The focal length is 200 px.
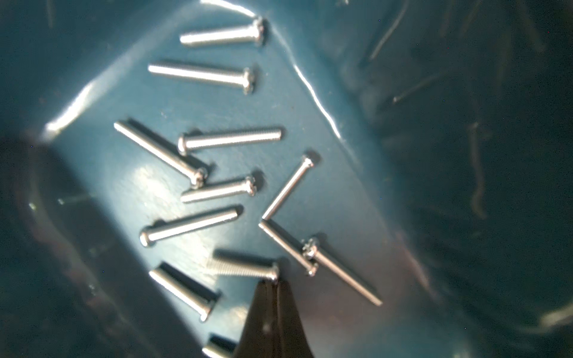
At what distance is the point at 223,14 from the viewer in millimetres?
82

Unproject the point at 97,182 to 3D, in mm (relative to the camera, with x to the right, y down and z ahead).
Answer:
(-82, 2, 91)

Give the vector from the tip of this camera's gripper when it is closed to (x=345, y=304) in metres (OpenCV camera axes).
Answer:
(0.032, 0.006, 0.002)

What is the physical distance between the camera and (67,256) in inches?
3.63

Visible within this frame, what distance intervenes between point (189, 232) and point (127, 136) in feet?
0.156

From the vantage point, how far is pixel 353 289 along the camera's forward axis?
3.78 inches

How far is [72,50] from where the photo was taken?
0.255 ft

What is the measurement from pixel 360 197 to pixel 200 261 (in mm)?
80

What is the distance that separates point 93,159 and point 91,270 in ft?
0.162

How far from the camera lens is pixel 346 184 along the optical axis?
91mm

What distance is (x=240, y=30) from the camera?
82mm

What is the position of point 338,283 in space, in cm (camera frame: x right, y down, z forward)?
(2.9, 4.7, 9.6)

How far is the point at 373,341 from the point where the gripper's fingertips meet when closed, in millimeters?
53

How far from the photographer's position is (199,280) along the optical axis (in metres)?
0.096

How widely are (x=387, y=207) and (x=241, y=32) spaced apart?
94 millimetres

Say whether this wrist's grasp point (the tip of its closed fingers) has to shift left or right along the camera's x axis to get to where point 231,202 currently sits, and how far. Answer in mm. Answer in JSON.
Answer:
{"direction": "left", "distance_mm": 22}

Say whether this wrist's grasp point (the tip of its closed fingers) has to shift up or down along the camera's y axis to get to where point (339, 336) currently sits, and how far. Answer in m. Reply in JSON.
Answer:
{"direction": "down", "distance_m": 0.022}

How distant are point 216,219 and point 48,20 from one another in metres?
0.089

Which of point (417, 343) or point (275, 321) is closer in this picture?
point (275, 321)

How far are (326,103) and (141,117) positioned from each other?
0.264 feet

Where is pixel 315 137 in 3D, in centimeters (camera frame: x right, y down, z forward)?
(1.7, -1.7, 8.8)

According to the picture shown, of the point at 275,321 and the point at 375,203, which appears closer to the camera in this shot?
the point at 275,321

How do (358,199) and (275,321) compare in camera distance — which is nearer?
(275,321)

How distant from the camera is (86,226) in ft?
0.305

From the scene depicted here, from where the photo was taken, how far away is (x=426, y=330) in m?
0.098
